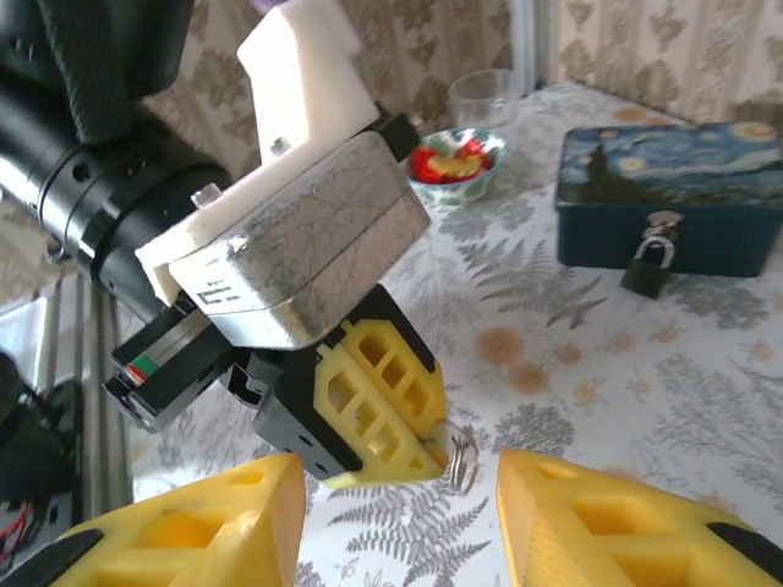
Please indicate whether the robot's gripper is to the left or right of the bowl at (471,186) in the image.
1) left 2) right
1
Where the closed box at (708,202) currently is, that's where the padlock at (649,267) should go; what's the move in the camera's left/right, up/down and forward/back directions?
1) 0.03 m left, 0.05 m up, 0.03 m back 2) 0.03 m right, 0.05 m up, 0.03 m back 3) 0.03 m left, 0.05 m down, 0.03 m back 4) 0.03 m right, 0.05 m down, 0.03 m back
2
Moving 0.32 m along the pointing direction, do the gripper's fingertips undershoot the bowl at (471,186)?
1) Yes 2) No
1
